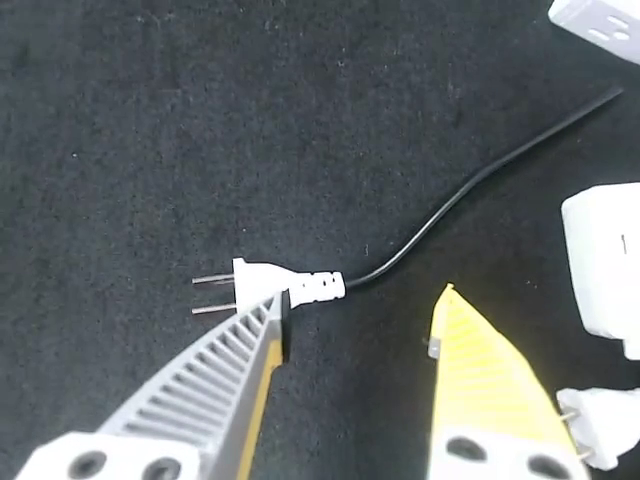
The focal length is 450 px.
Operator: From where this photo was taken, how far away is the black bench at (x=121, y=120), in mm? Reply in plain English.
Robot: Seen from the camera, the black bench at (x=121, y=120) lies at a depth of 183 millimetres.
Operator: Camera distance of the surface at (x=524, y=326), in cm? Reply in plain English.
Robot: The camera sees the surface at (x=524, y=326) at a depth of 16.2 centimetres.
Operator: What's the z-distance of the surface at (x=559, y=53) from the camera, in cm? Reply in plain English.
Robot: Seen from the camera, the surface at (x=559, y=53) lies at a depth of 17.7 centimetres.
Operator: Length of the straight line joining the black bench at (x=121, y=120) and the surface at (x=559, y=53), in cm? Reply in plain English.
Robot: The distance separating the black bench at (x=121, y=120) and the surface at (x=559, y=53) is roughly 17.4 centimetres.
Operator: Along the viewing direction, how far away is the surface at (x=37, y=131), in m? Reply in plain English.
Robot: From the viewpoint of this photo, the surface at (x=37, y=131) is 0.184 metres away.
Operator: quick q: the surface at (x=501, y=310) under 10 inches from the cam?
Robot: Yes
